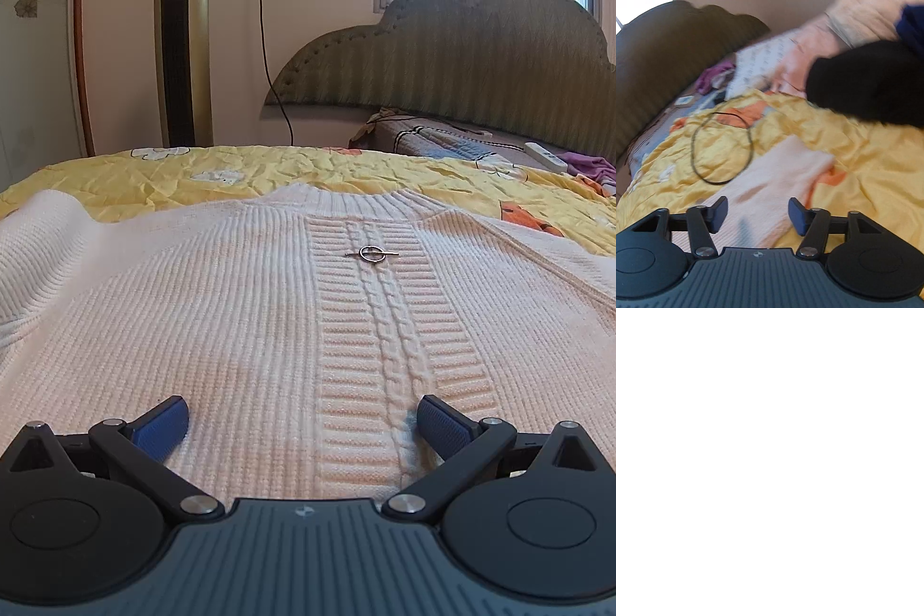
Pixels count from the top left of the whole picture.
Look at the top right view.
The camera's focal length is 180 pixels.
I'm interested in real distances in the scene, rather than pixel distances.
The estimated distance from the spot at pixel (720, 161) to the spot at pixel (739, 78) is 42.3 cm.
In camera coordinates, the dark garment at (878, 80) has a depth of 18.0 cm.
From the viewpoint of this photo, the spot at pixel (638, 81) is 90.0 cm away.
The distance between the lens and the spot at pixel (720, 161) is 27.5 cm.
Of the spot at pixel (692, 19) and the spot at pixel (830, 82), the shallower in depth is the spot at pixel (830, 82).
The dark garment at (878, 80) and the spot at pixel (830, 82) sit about 9.0 cm from each other.
